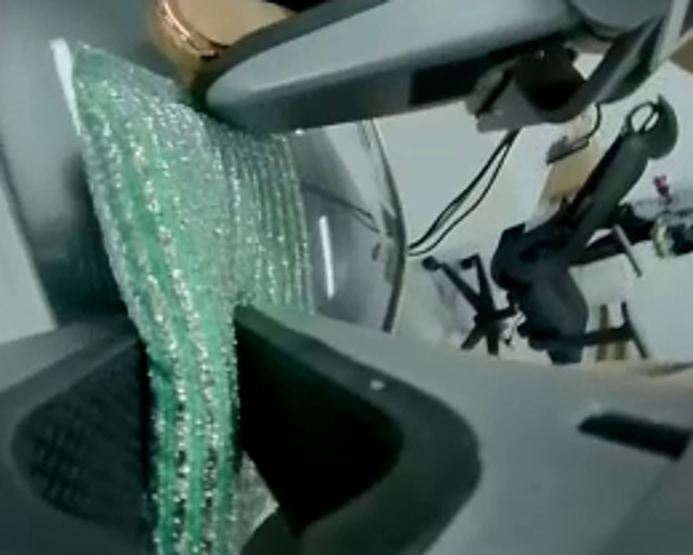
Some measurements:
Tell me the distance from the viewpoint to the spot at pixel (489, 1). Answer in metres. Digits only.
0.086
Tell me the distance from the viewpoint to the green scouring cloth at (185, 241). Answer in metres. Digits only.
0.096
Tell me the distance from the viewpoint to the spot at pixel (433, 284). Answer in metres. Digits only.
1.894
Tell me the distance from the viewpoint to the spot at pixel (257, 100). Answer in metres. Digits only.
0.091
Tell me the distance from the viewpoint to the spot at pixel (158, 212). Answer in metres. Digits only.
0.092
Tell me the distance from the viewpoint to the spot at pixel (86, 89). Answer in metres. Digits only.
0.082
